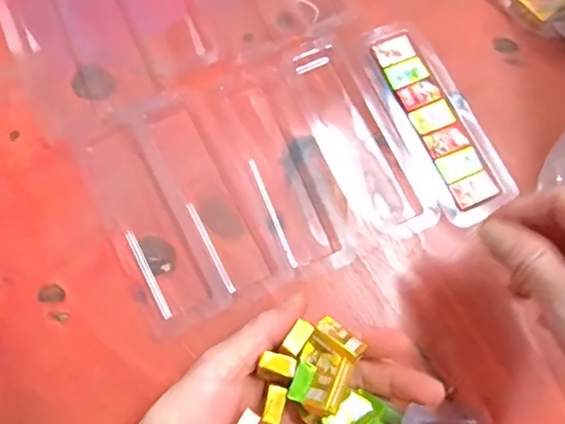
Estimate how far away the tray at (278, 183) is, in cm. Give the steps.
Edge pixels: (111, 227), (384, 124)
True size ≈ 17.5 cm
Apparent size = sqrt((384 - 111)^2 + (227 - 124)^2) = 292 px
Focal length ≈ 520 px
Distance = focal length * true size / apparent size = 520 * 17.5 / 292 = 31.2 cm
